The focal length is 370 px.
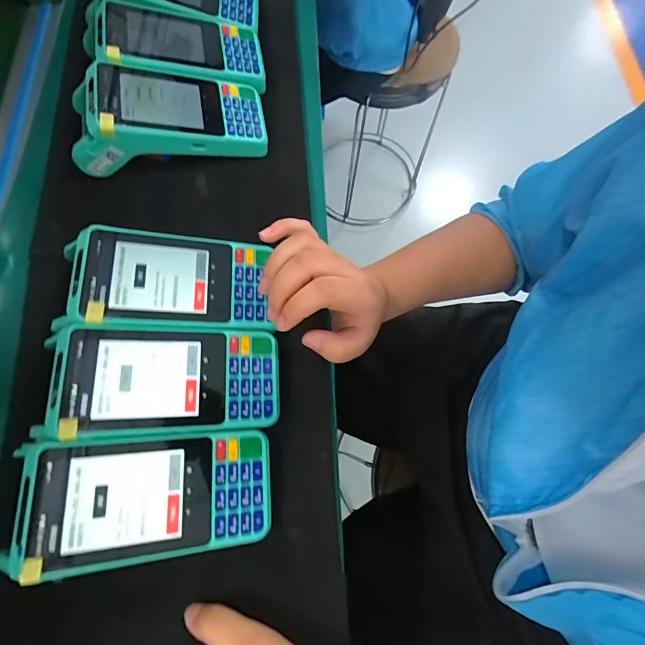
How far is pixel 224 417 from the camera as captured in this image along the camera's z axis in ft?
0.86

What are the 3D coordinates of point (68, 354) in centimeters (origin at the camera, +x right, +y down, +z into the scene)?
(-16.9, 2.1, 24.3)

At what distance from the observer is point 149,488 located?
237mm

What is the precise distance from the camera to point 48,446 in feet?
0.74

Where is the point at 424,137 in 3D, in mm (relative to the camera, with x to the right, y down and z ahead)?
(370, -668, 1322)

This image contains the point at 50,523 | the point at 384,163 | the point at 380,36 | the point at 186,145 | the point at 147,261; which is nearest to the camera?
the point at 50,523

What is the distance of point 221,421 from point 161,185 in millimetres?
236

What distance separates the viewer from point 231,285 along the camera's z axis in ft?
0.95

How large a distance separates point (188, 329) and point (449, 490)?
357mm

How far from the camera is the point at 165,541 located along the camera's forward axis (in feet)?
0.76

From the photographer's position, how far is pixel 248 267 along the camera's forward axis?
11.74 inches

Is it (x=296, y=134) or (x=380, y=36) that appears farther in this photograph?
(x=380, y=36)

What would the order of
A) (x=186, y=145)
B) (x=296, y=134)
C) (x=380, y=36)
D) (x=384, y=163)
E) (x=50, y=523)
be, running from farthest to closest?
1. (x=384, y=163)
2. (x=380, y=36)
3. (x=296, y=134)
4. (x=186, y=145)
5. (x=50, y=523)

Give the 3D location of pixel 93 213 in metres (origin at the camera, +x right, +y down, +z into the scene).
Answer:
(-0.209, -0.099, 0.334)

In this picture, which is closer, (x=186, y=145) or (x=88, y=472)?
(x=88, y=472)

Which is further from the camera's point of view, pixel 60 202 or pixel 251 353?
pixel 60 202

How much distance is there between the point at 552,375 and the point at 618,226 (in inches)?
3.35

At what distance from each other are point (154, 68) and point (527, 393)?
1.334 ft

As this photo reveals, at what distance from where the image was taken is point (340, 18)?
1.982ft

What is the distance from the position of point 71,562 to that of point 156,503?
0.05 metres

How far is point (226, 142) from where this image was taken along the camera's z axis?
337mm

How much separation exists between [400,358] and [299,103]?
1.049 ft

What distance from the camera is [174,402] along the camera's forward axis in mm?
255
